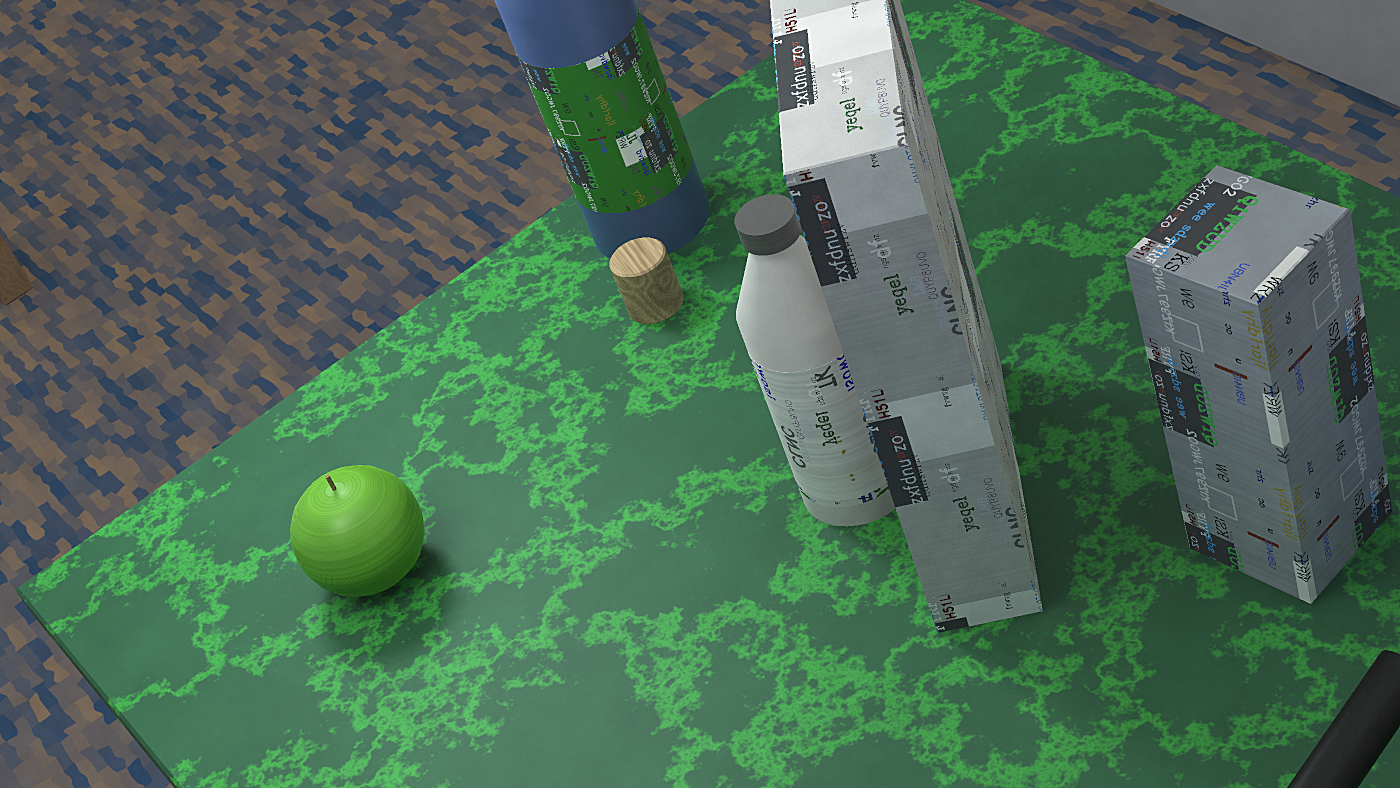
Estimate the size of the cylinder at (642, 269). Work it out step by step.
Real span ≈ 5.0 cm
Edge pixels: (631, 241), (662, 320)
Span in the image = √((662 - 631)² + (320 - 241)²) = 85 px
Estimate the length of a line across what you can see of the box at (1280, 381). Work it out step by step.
Real span ≈ 9.7 cm
Edge pixels: (1157, 399), (1371, 369)
Span in the image = √((1371 - 1157)² + (399 - 369)²) = 216 px
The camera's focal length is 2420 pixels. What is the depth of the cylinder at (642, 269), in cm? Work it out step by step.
Depth = focal length · real span / span in the image = 2420 · 5.0 / 85 = 142.4 cm
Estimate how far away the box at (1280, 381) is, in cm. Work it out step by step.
Depth = focal length · real span / span in the image = 2420 · 9.7 / 216 = 108.7 cm
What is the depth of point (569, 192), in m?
3.077
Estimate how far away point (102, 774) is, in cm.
256.4
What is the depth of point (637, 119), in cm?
141.7
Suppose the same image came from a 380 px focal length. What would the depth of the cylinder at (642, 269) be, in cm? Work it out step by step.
Depth = focal length · real span / span in the image = 380 · 5.0 / 85 = 22.4 cm
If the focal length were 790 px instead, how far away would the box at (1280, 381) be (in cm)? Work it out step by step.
Depth = focal length · real span / span in the image = 790 · 9.7 / 216 = 35.5 cm
